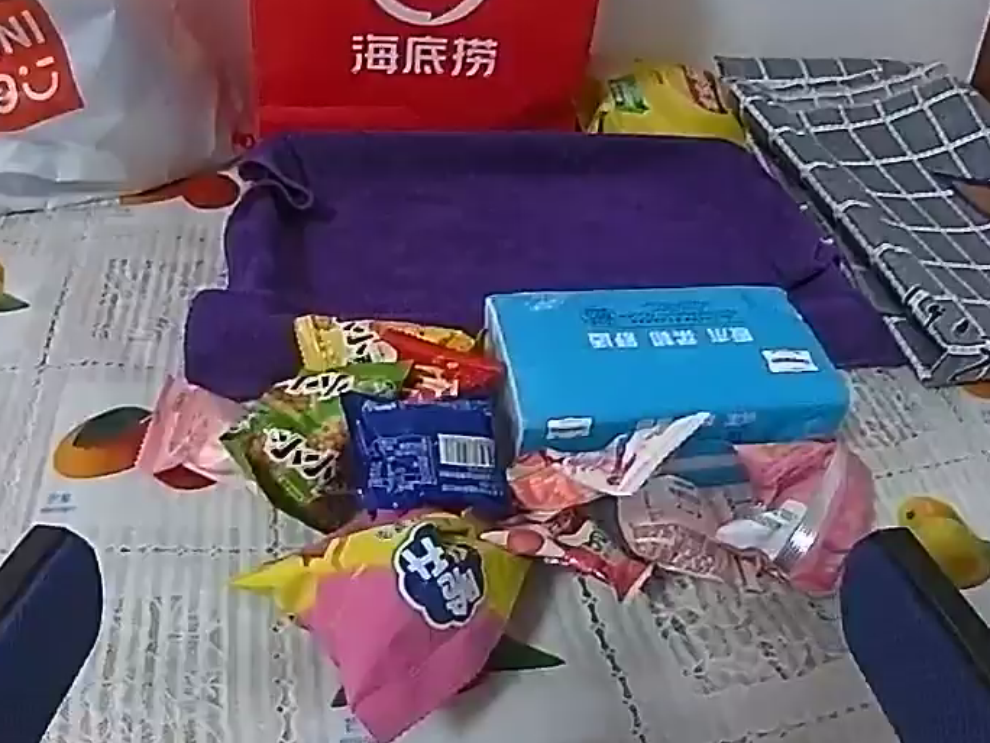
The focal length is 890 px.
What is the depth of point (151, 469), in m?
0.376
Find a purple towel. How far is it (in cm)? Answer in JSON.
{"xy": [364, 225], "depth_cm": 55.1}
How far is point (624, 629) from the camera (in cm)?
33.2
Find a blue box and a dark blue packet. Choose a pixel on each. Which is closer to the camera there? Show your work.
Blue box: pixel (614, 362), depth ~ 37.7 cm
Dark blue packet: pixel (420, 454), depth ~ 32.7 cm
Compare the depths: 32.7 < 37.7
Closer: dark blue packet
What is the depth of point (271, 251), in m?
0.462
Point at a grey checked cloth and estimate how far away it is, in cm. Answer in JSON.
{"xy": [879, 141], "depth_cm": 65.1}
